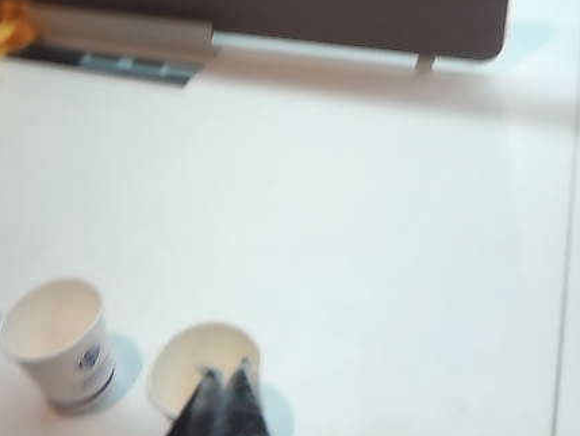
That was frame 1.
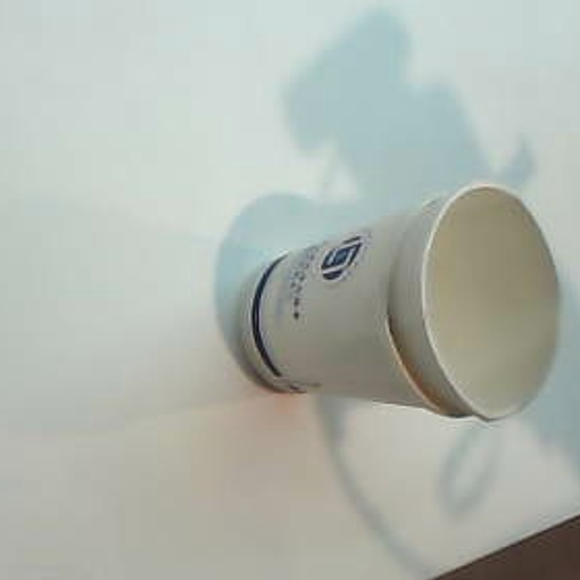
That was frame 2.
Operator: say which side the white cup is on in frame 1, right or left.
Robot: left
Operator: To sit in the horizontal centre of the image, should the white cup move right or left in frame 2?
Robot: left
